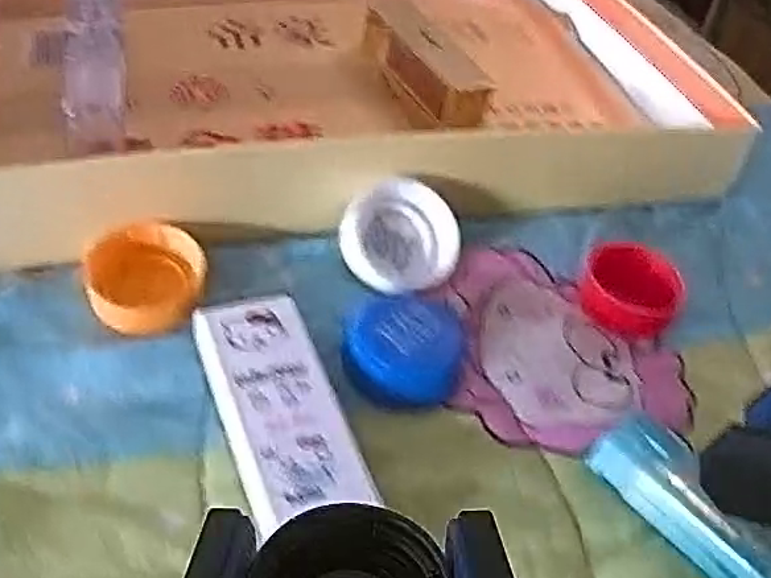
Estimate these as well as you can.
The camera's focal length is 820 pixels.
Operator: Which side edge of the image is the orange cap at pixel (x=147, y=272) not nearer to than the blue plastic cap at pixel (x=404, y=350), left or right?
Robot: right
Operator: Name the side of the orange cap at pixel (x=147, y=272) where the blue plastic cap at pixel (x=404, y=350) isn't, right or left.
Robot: left
